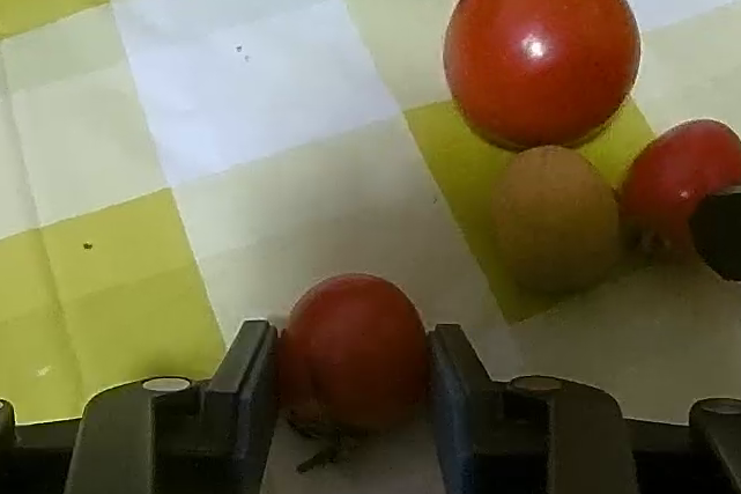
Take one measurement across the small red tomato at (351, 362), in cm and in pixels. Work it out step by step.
Real size ≈ 2.8 cm
Edges: (322, 282), (377, 432)
Apparent size = sqrt((377 - 322)^2 + (432 - 282)^2) = 160 px
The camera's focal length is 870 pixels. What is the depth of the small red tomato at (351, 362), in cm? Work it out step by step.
Depth = focal length * real size / apparent size = 870 * 2.8 / 160 = 15.2 cm
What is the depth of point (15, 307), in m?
0.17
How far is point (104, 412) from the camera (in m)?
0.10
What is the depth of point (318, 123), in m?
0.20
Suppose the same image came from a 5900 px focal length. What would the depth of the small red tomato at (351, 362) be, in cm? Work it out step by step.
Depth = focal length * real size / apparent size = 5900 * 2.8 / 160 = 103.2 cm
